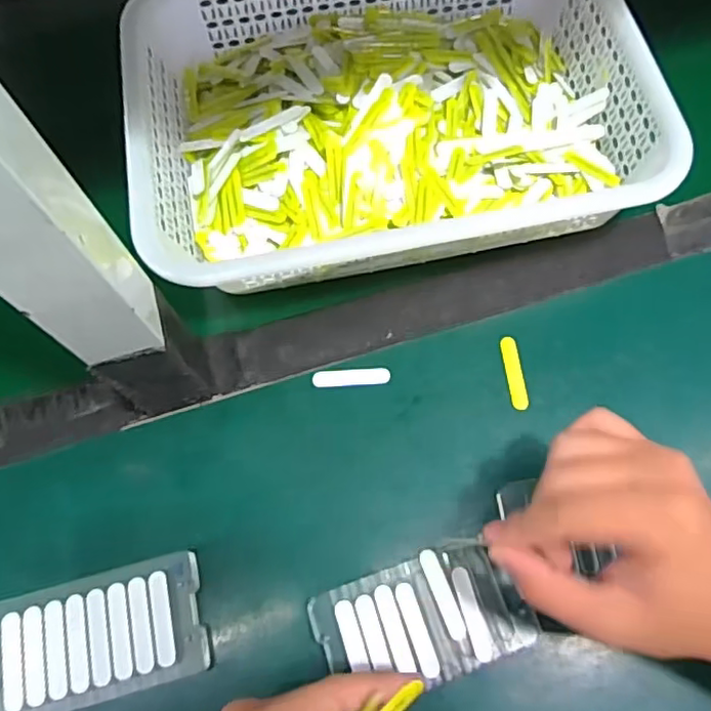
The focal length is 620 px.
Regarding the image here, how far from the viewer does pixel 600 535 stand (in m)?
0.260

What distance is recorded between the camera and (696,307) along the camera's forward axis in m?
0.421

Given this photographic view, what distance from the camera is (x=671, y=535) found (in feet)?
0.809

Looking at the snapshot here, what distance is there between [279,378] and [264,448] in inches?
1.87

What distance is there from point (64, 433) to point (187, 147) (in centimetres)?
22.2

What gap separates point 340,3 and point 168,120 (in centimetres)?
16.9

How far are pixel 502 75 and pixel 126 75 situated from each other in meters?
0.281

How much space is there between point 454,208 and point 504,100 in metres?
0.126

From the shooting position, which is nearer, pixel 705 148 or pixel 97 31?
pixel 97 31

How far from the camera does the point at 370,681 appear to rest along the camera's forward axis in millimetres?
297

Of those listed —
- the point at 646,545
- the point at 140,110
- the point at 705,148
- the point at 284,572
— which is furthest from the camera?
the point at 705,148

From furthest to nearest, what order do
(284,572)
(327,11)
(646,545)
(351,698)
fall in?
(327,11), (284,572), (351,698), (646,545)

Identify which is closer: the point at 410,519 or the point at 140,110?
the point at 410,519

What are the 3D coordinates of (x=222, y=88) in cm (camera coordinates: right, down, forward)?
(-10.2, -21.1, 49.4)

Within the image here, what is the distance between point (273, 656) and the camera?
366 millimetres

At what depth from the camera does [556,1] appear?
1.597 feet

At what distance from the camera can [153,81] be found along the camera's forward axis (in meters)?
0.461

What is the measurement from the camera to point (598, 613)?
0.865 ft

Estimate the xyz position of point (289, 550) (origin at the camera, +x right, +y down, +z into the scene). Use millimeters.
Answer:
(-38, 119, 390)

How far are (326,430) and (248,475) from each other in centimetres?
5.7

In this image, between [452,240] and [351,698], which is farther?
[452,240]

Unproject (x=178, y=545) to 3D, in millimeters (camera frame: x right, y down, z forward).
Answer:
(-106, 116, 396)

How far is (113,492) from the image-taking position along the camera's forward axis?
16.10 inches
